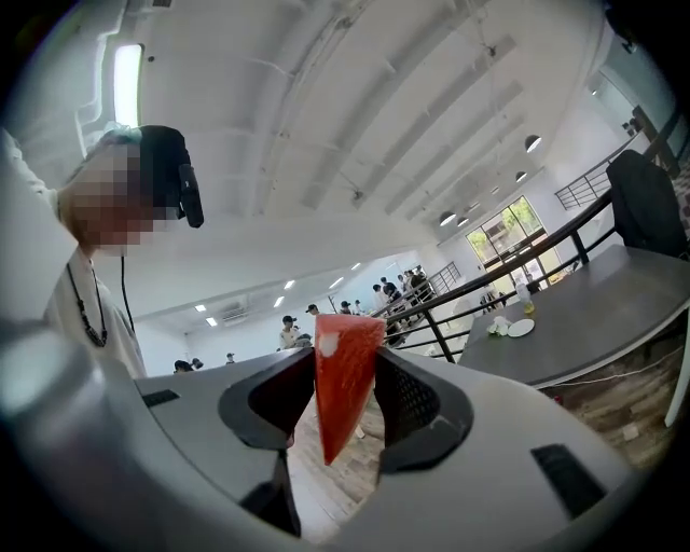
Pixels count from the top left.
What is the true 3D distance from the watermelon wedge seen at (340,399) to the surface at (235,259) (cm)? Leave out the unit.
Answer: 258
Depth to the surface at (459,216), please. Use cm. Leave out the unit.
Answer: 596
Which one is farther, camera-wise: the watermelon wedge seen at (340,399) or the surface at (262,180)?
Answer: surface at (262,180)
